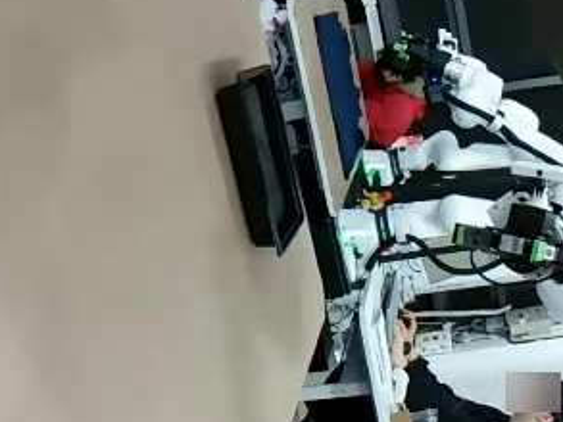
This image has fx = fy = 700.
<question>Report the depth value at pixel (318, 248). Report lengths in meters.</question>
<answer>The camera is 1.871 m from pixel (318, 248).</answer>
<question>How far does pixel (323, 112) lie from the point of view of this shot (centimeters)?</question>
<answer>Close to 196.0 cm.</answer>
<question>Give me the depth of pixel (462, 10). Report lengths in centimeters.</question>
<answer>The depth is 440.0 cm.</answer>
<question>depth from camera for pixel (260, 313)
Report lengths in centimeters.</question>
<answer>Estimated at 70.0 cm.</answer>
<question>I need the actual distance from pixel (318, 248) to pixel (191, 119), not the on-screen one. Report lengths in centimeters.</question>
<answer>Close to 129.8 cm.</answer>
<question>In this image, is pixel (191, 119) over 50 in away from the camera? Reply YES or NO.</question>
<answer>NO.</answer>
